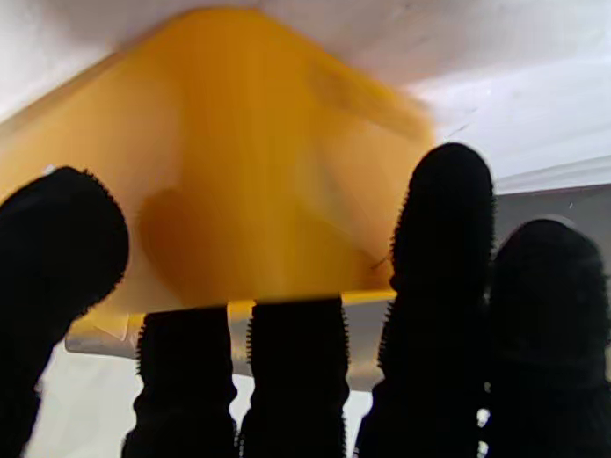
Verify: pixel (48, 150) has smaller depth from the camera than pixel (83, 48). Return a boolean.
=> False
